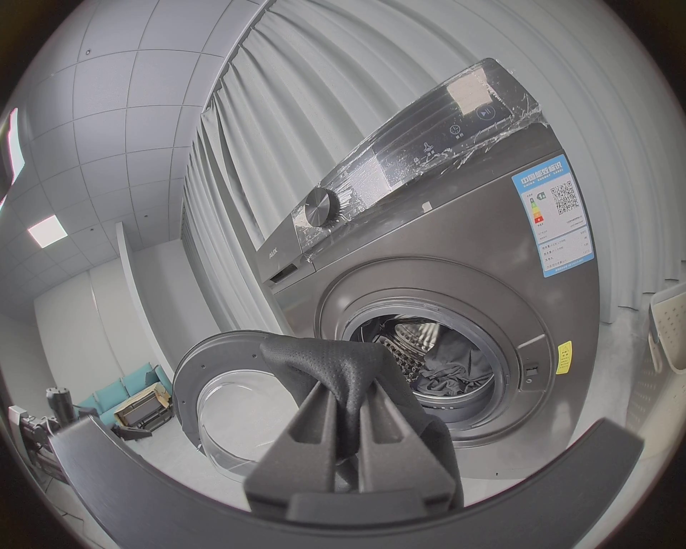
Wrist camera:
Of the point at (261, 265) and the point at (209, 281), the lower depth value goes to the point at (261, 265).
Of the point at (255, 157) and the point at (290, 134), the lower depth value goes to the point at (290, 134).
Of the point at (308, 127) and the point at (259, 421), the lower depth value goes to the point at (259, 421).
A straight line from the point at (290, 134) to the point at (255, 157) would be 38 centimetres long.
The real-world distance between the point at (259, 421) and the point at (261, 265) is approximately 37 centimetres.
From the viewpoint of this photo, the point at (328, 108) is 74 centimetres away.
